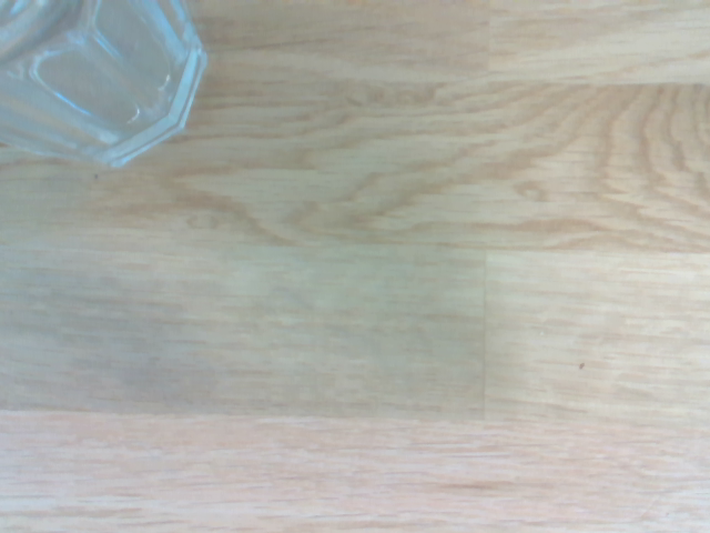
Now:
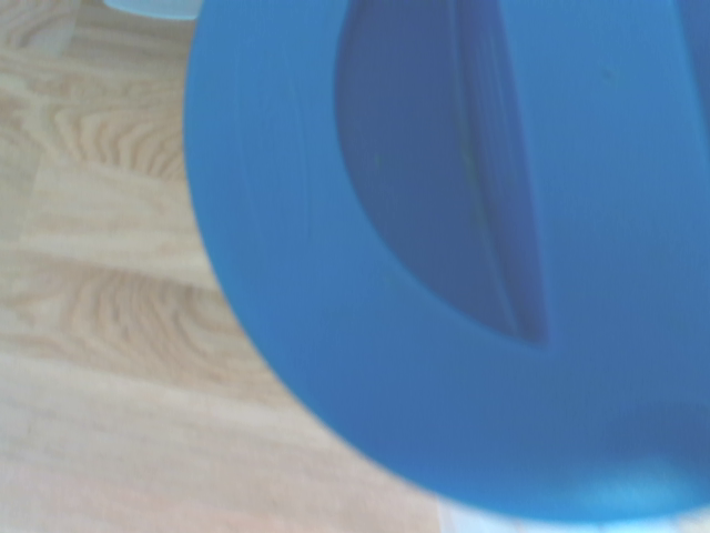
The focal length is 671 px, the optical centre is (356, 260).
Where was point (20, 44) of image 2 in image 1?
out of view
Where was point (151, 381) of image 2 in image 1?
out of view
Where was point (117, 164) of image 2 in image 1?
out of view
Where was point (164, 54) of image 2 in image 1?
out of view
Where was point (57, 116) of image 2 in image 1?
out of view
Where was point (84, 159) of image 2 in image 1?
out of view
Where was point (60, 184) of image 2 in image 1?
out of view
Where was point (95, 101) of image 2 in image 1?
out of view
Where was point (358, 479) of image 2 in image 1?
out of view
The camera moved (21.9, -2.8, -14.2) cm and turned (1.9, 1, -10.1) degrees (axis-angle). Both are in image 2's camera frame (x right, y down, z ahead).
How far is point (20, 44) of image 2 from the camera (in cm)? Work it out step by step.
Same point in image 1: out of view, so can't triangulate
Estimated depth ≈ 31.3 cm
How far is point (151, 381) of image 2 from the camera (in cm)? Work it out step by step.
Same point in image 1: out of view, so can't triangulate
Estimated depth ≈ 30.5 cm
